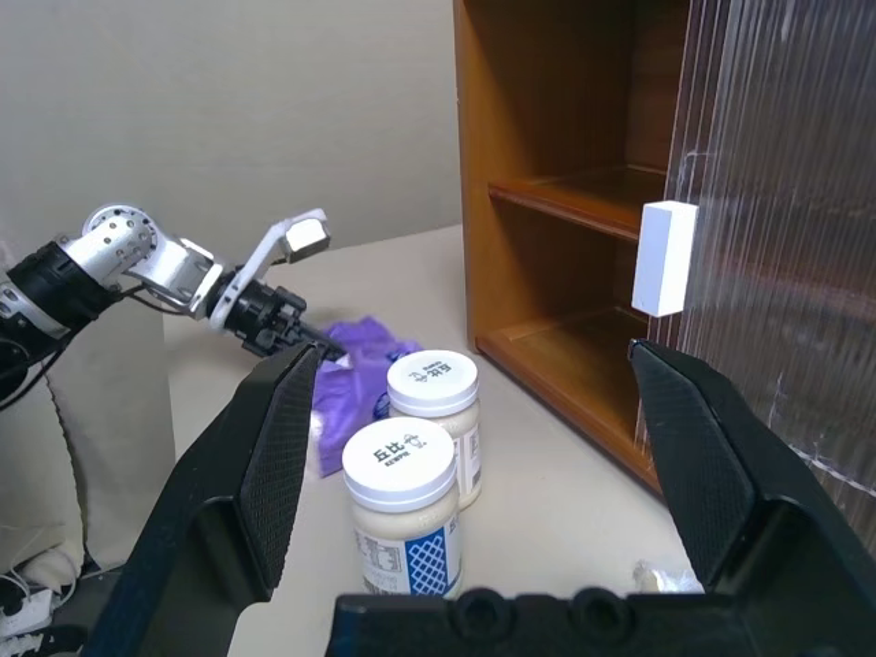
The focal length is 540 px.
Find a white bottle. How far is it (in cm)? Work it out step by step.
Position in the image: (400, 464)
Edges: (352, 513), (457, 504)
Size in the image = √((457 - 352)² + (513 - 504)²) = 105 px
Physical size ≈ 5.2 cm
Depth = focal length · physical size / size in the image = 540 · 5.2 / 105 = 26.7 cm
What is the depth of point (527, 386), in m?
0.474
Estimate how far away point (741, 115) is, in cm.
23.6
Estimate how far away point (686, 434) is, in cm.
8.5
